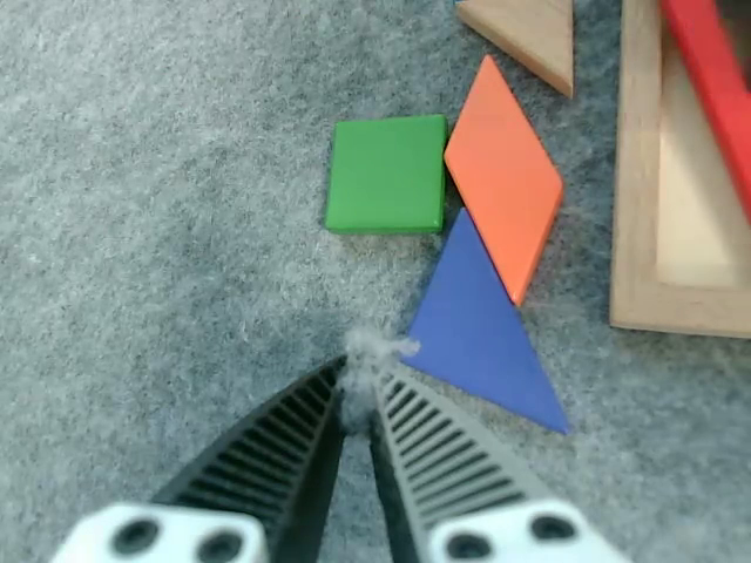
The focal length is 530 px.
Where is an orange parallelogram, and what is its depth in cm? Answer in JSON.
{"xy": [507, 178], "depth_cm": 14.6}
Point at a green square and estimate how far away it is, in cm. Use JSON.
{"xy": [387, 161], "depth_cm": 16.0}
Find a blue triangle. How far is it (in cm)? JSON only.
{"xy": [467, 329], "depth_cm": 14.1}
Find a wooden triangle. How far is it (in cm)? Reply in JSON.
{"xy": [533, 29], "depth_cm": 15.2}
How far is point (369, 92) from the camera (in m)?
0.179
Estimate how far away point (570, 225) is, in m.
0.146
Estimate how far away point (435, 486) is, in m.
0.086
